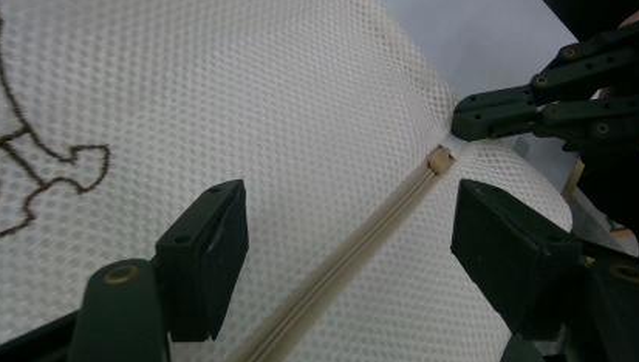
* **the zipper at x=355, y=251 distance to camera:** 14.5 cm
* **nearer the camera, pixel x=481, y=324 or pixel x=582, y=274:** pixel x=582, y=274
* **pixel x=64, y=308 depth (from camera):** 9.2 cm
